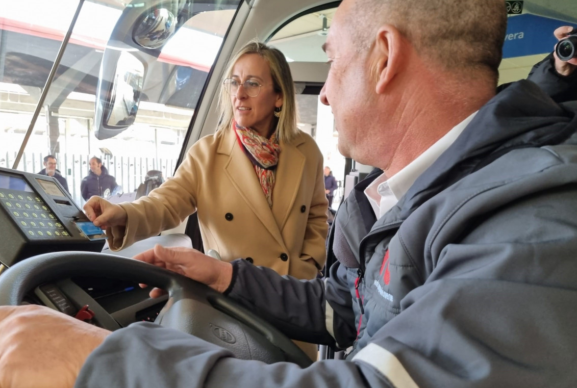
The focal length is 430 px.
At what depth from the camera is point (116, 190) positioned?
318cm

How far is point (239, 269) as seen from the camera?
115 centimetres

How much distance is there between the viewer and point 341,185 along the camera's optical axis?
494 cm

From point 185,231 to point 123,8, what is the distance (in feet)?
5.26

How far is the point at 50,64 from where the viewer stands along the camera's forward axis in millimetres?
2308

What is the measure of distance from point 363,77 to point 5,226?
814 millimetres

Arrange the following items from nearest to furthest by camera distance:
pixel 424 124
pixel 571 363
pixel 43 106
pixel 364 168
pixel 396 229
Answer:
pixel 571 363 < pixel 396 229 < pixel 424 124 < pixel 43 106 < pixel 364 168

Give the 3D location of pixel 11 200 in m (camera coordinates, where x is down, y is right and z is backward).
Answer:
(0.01, -0.59, -0.91)

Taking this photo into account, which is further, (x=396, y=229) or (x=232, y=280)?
(x=232, y=280)

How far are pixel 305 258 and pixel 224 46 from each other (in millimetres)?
2164

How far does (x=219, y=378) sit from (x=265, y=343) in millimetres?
385

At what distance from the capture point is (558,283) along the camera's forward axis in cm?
51

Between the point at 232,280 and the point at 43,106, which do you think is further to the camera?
the point at 43,106

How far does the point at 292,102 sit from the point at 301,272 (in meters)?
0.83

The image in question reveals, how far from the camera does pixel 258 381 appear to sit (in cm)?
52

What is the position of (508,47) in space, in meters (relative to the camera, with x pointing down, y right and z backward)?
(-1.23, 1.86, -3.66)

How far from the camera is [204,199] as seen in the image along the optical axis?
1980 mm

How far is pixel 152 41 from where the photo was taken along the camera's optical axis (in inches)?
122

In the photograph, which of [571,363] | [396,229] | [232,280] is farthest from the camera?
[232,280]

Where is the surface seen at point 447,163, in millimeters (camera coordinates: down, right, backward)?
(-52, 268, -734)

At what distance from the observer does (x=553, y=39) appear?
4158 millimetres

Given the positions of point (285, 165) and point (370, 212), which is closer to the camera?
point (370, 212)

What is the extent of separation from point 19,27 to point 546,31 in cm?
440
